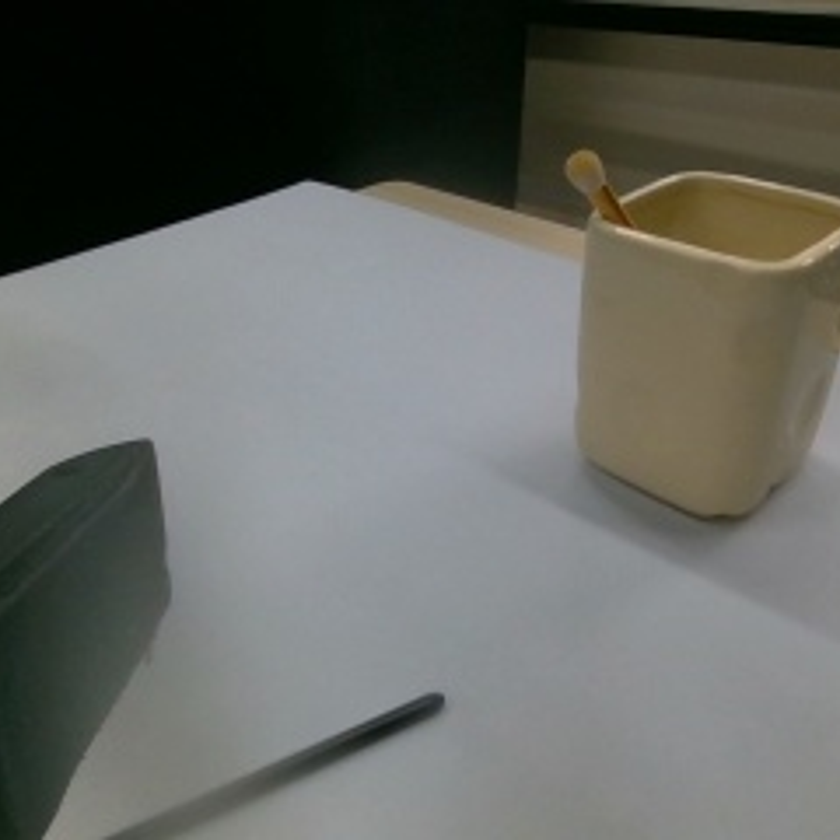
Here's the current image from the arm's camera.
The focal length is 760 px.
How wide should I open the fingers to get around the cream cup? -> 10 cm
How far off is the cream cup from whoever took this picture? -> 25 cm
